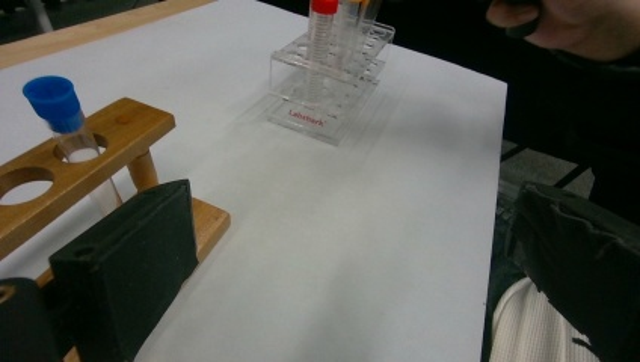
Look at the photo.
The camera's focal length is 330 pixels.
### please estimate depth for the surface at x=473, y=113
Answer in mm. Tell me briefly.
415 millimeters, roughly.

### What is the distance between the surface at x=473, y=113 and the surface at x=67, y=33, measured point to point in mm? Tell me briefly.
559 millimeters or so.

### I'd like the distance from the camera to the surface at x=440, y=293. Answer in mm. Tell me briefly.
I'd say 227 millimeters.

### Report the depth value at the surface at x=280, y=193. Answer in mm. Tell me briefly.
Estimated at 272 millimeters.

